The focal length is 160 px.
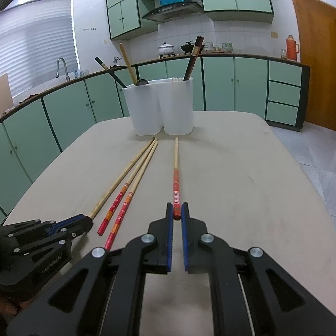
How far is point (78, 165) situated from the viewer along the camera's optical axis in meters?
0.311

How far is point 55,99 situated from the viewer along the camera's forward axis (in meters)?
1.094

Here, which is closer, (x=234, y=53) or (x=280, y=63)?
(x=280, y=63)

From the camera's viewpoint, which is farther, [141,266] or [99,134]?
[99,134]

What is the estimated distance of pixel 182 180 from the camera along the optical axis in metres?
0.228

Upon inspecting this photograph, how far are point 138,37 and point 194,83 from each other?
61.40 inches

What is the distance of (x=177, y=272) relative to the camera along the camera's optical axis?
125 millimetres

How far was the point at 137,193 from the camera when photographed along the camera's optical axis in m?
0.219

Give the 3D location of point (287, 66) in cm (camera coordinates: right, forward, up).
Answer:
(116.0, 98.8, 102.1)

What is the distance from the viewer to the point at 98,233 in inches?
6.54

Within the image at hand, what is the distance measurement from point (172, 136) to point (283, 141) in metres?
1.384

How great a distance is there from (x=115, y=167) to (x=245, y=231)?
23.9 centimetres

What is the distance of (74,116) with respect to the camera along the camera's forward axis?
132.2 centimetres

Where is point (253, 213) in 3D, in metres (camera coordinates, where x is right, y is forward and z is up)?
(0.099, 0.161, -0.054)

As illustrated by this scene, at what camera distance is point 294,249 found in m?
0.110

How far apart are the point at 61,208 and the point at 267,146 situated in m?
0.394

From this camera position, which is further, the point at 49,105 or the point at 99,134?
the point at 49,105

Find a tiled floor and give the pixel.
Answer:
(330, 168)
